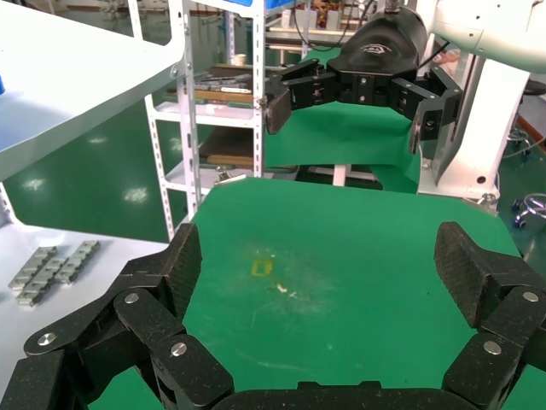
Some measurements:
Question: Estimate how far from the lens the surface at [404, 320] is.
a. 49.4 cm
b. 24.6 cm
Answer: a

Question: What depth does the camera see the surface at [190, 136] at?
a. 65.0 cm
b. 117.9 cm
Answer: a

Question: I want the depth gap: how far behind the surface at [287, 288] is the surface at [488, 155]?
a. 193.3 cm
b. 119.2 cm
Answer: b

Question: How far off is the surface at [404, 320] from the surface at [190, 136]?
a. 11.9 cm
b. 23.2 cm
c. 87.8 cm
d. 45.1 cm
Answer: d

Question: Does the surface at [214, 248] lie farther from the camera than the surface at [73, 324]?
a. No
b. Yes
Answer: b

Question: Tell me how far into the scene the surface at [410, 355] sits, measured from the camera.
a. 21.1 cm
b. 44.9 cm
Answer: b

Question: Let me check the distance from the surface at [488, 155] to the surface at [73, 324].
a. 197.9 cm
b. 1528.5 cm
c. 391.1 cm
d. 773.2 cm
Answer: a

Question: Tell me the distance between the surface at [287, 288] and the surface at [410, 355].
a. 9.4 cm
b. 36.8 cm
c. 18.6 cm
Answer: c

